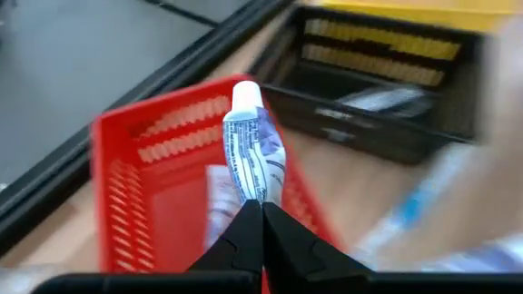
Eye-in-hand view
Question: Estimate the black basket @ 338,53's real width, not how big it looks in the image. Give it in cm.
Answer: 15.3 centimeters

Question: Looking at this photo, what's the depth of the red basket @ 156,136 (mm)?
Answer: 220 millimeters

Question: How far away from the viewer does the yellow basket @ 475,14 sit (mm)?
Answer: 231 millimeters

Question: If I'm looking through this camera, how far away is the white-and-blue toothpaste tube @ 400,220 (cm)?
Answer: 18.8 centimeters

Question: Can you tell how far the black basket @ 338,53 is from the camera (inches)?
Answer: 10.8 inches

